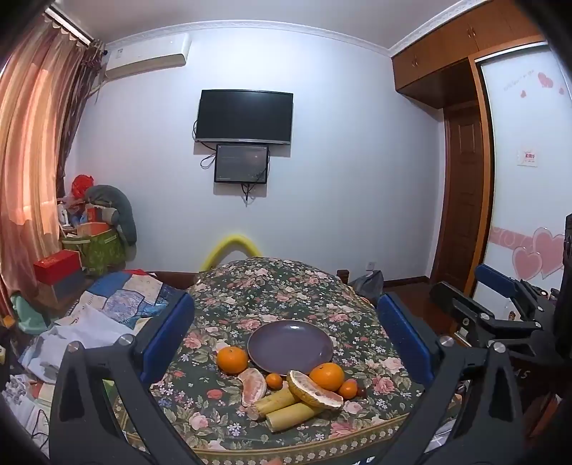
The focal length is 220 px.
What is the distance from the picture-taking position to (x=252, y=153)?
1.538 meters

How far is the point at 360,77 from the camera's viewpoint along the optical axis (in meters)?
1.611

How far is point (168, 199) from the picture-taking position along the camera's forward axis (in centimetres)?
156.2

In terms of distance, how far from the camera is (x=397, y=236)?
2008 mm

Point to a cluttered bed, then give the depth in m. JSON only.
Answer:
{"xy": [107, 308], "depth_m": 0.684}

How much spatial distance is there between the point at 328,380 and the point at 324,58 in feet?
7.210

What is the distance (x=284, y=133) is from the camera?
155.6cm

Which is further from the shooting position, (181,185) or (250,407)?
(181,185)

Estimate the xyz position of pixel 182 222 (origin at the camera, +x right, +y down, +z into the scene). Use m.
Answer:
(-0.835, -0.063, 1.618)

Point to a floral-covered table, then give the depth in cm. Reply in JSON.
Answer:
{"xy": [286, 297], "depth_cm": 75.5}

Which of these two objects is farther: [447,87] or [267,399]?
[447,87]

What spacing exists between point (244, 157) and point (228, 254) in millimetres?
758

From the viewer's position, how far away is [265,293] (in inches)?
30.07

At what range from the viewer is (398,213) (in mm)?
1950

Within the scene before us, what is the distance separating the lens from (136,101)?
132.3 cm

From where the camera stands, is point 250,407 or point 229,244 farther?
point 229,244

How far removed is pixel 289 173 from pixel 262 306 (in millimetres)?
1229

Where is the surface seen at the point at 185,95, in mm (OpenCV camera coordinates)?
(-831, -1104, 1410)

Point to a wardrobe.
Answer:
(518, 143)

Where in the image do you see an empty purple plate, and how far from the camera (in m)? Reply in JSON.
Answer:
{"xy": [290, 346], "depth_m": 0.470}

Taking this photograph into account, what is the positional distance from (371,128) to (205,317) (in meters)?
1.929
